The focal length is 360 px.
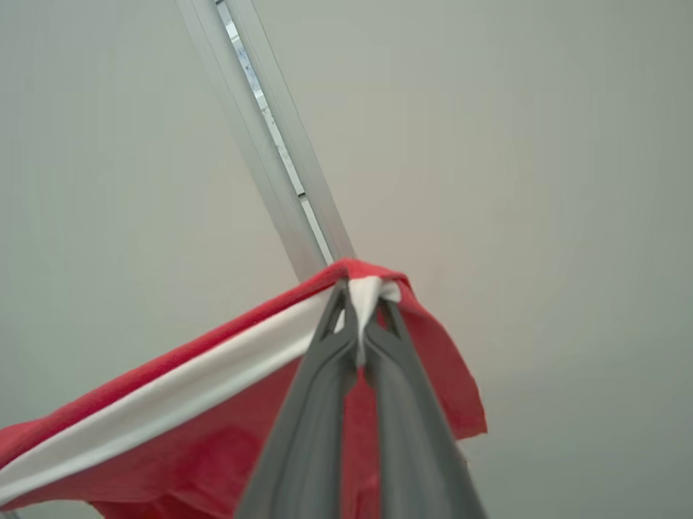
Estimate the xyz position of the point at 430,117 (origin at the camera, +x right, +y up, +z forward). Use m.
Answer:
(0.086, 0.146, 0.366)

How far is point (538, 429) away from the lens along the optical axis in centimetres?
40.1

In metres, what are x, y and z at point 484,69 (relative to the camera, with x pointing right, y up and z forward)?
(0.134, 0.185, 0.344)

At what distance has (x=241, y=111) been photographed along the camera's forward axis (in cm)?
41.4

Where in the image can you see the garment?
[175, 447]

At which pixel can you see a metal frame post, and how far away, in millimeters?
[268,136], 415 millimeters

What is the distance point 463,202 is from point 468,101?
10.0 cm

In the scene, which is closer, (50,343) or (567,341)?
(567,341)

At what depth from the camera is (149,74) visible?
1.410ft

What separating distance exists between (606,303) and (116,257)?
23.93 inches

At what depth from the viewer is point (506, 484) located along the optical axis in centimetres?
42.8

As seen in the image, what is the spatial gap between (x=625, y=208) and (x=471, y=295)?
0.547 feet

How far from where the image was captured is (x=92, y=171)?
1.578ft

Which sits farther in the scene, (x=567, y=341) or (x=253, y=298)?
(x=253, y=298)

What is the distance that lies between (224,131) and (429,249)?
277 millimetres

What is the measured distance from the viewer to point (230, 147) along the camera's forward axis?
1.395 ft

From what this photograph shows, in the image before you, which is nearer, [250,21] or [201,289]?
[250,21]

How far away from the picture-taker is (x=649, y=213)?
0.329 m

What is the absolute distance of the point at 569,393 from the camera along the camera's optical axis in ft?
1.259
